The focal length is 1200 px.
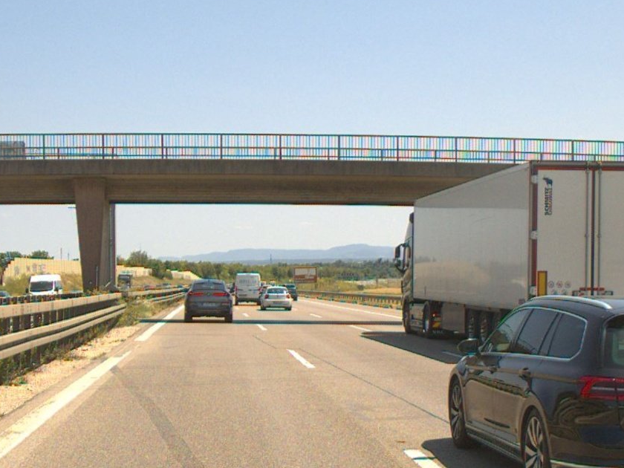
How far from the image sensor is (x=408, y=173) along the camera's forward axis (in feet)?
161

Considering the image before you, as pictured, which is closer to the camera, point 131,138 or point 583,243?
point 583,243

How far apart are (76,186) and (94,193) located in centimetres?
81

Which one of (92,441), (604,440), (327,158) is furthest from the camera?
(327,158)

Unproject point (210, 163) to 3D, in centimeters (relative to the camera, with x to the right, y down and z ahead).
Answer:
(-411, -271, 4846)

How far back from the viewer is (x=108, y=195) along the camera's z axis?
1940 inches

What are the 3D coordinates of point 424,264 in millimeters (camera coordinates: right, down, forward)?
(3365, 895, 36270)

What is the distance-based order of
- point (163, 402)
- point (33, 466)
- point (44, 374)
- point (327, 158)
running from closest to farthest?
point (33, 466) → point (163, 402) → point (44, 374) → point (327, 158)

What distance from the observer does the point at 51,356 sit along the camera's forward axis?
2445 centimetres

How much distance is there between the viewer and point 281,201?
49884 mm

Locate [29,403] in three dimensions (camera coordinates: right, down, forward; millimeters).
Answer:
(-3804, 2169, 15873)

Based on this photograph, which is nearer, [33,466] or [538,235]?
[33,466]

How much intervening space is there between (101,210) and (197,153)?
458cm

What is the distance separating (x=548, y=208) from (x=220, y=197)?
2760cm

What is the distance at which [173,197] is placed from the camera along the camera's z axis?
49.5 metres

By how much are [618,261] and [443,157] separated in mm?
31211

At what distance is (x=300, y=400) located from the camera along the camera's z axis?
16530 millimetres

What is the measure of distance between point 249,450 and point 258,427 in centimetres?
190

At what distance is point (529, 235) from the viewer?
24426 millimetres

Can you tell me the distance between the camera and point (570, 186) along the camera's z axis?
77.6 feet

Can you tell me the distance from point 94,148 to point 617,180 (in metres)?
28.8

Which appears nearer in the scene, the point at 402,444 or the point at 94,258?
the point at 402,444

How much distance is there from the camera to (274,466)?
10.4 meters
